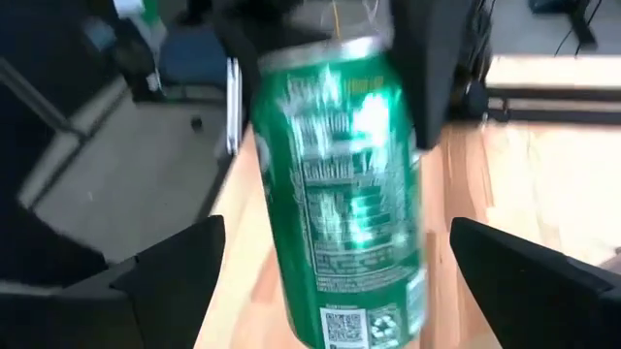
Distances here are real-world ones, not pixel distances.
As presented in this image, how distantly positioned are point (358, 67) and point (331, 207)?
44 mm

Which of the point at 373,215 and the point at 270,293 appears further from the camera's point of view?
the point at 270,293

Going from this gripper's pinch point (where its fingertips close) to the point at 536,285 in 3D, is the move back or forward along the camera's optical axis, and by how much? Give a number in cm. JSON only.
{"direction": "back", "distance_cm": 3.8}

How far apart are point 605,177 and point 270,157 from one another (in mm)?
548

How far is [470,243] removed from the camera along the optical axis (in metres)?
0.095

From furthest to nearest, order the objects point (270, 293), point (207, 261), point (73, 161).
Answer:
point (73, 161)
point (270, 293)
point (207, 261)

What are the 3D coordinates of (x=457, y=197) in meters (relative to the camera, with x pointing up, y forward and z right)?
(-0.033, 0.458, 0.205)

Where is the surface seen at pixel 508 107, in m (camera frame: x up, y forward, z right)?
(0.116, 0.539, 0.331)

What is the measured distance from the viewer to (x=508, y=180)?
1.519ft

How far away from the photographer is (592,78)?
0.562 metres

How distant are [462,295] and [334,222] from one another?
34.7 cm

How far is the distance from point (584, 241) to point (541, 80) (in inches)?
12.58

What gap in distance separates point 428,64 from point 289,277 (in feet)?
0.285

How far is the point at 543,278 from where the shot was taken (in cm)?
6.9

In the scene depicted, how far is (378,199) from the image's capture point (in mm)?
100

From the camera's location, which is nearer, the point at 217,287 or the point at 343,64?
the point at 343,64

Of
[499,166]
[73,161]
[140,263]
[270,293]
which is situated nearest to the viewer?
[140,263]

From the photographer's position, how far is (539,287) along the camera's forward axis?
70 millimetres

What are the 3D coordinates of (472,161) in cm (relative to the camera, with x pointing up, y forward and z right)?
(2.0, 49.1, 24.3)

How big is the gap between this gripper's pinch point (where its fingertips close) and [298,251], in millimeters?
19

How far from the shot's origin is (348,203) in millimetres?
99

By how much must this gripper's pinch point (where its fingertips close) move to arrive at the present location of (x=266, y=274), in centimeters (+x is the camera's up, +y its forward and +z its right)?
(-11.7, 31.5, -7.9)

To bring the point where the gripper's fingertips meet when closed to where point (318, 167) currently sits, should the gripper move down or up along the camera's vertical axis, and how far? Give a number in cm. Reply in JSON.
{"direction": "up", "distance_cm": 2.1}

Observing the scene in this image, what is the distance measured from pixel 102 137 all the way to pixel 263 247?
1984 millimetres

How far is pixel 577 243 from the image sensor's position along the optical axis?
0.397m

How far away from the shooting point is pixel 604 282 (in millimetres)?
63

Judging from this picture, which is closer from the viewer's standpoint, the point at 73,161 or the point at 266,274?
the point at 266,274
